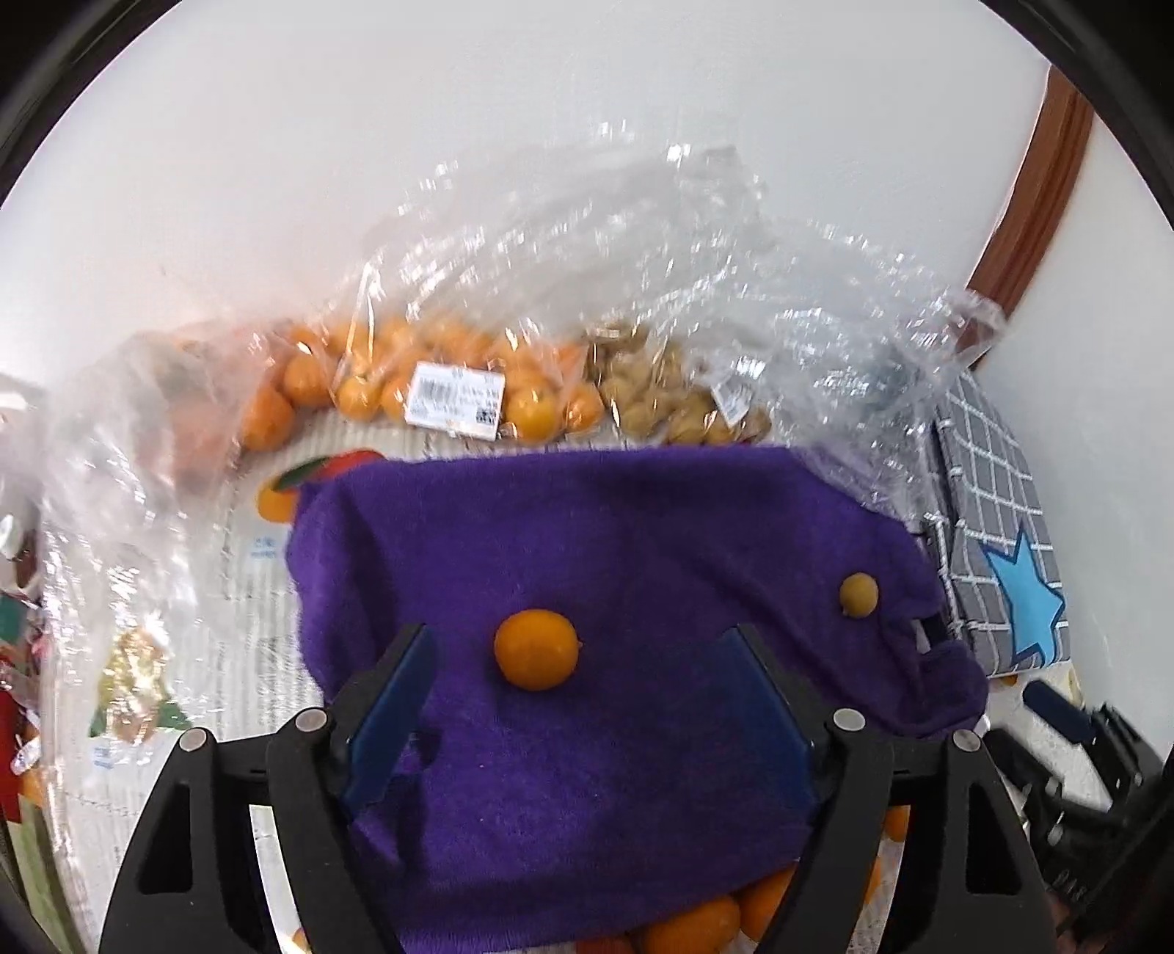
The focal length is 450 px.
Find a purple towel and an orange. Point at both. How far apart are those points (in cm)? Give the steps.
Purple towel: at (605, 803), depth ~ 16.2 cm
Orange: at (536, 643), depth ~ 17.1 cm
Difference in the image plane ~ 7.7 cm
Depth difference = 17.1 - 16.2 = 0.9 cm
Total distance = sqrt(difference in the image plane**2 + depth difference**2) = sqrt(7.7**2 + 0.9**2) = 7.8 cm
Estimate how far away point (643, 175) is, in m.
0.237
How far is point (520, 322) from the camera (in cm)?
26.1
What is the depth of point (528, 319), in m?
0.263
